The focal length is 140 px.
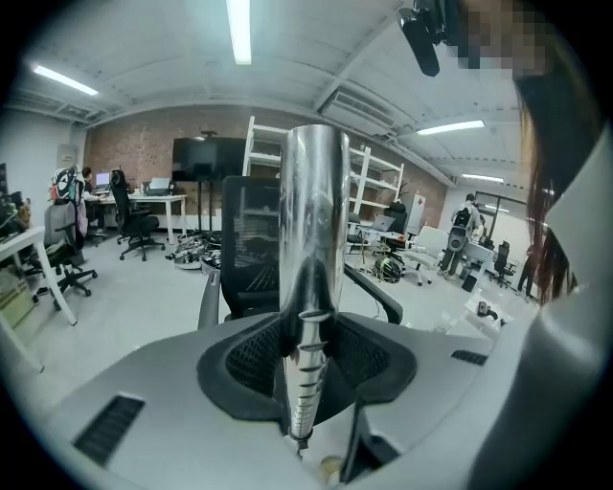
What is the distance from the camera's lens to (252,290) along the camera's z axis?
52.2cm

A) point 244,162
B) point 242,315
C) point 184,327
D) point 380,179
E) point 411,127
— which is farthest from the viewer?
point 380,179

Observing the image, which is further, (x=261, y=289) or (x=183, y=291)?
(x=183, y=291)

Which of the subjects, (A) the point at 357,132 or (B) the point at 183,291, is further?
(A) the point at 357,132

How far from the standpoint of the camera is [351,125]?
2.618 m

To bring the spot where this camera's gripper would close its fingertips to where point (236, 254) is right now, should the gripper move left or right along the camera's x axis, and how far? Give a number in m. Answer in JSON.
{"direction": "left", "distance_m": 0.248}

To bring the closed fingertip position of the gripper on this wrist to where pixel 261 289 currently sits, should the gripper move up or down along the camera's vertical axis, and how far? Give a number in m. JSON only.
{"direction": "down", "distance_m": 0.133}

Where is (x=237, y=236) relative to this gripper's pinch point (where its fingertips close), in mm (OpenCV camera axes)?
(-246, -73, 374)

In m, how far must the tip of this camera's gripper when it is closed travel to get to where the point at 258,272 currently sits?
0.458

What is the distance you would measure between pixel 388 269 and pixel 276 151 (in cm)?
289.6

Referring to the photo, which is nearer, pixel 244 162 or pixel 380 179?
pixel 244 162

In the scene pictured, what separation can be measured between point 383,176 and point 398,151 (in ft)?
2.897

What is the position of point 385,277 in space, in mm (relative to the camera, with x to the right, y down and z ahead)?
(1199, 516, 1975)

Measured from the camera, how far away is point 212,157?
1.943 metres

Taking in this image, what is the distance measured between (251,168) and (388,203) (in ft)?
11.830

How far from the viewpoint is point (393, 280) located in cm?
192.6

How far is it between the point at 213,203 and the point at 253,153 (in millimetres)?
1281

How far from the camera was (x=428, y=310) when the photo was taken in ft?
4.507

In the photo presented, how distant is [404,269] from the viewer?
237.3cm

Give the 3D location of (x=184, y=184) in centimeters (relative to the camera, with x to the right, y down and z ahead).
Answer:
(-232.9, -113.1, 222.5)

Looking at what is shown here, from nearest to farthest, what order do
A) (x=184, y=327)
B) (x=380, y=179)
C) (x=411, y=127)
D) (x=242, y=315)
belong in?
1. (x=242, y=315)
2. (x=184, y=327)
3. (x=411, y=127)
4. (x=380, y=179)

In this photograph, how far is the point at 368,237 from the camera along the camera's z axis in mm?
2514

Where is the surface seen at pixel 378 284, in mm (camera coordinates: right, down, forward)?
(1012, 580, 1829)

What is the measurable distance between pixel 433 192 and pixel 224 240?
6636 millimetres

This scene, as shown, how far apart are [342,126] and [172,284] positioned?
4005 mm

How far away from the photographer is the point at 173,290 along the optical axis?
111.9 centimetres

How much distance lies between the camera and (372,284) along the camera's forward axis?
0.527 metres
